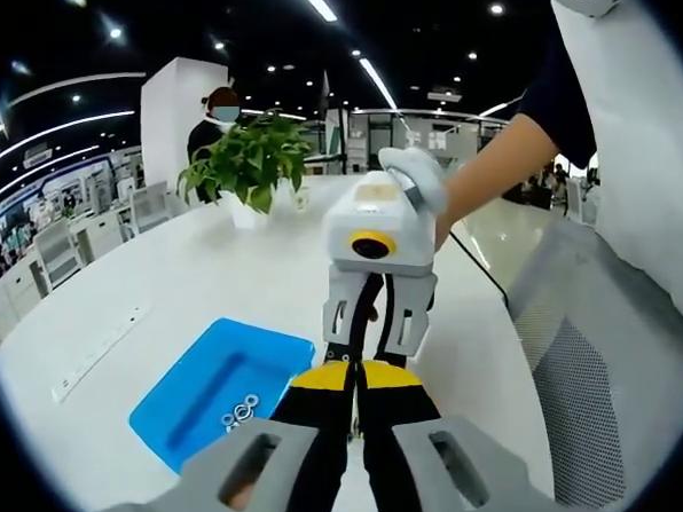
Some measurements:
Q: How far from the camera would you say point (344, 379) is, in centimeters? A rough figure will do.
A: Estimated at 9 cm.
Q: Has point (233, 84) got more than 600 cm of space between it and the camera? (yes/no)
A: No.
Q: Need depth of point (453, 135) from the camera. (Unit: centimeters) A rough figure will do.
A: 494 cm from the camera.
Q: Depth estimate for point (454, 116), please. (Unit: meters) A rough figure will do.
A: Somewhere near 4.71 m.
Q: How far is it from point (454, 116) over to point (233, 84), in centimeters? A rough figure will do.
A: Around 491 cm, point to point.
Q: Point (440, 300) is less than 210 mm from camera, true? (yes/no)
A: No.
